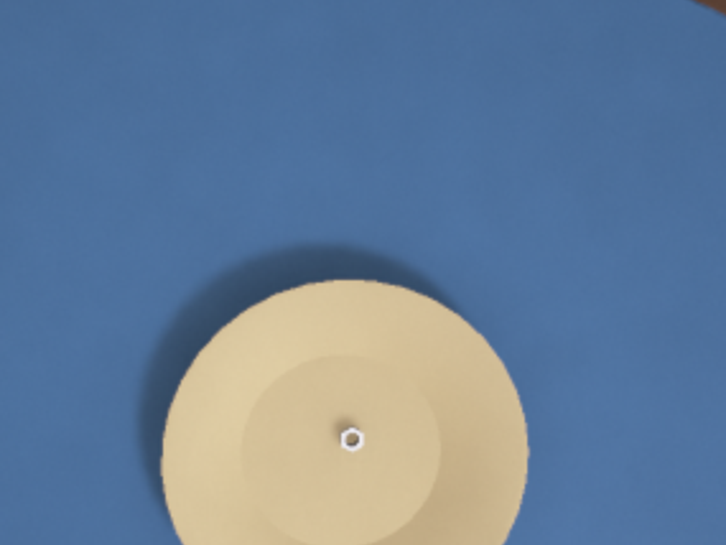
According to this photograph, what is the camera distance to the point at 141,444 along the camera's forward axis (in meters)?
0.44

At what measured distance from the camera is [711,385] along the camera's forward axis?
18.88 inches

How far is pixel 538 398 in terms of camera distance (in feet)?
1.53

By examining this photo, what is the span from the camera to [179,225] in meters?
0.43
